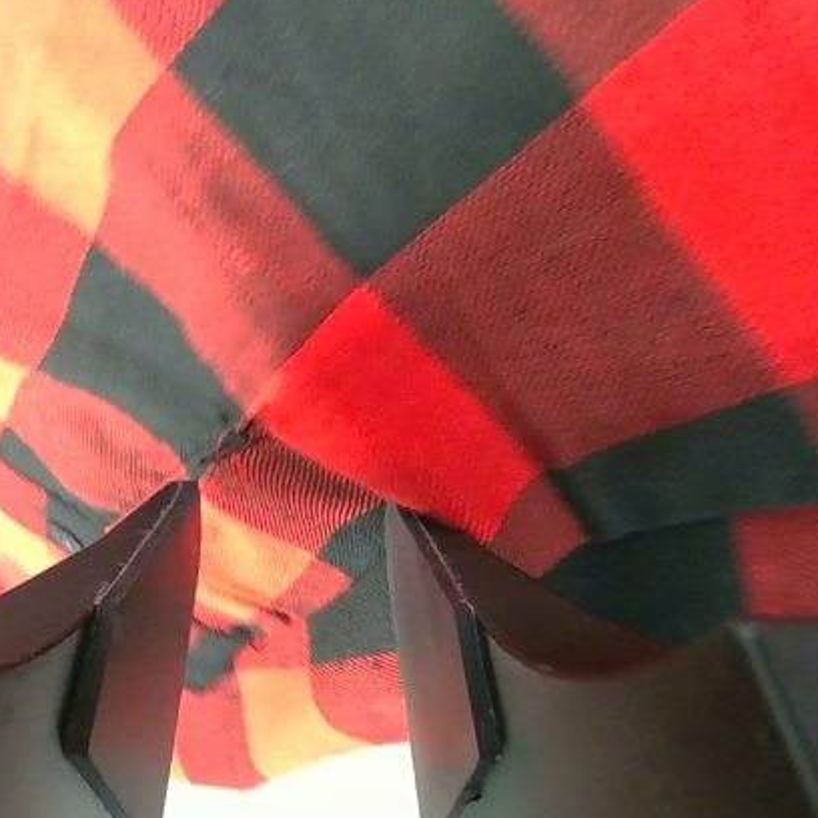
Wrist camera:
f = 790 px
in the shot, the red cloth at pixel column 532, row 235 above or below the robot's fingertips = above
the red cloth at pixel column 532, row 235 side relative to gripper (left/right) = right
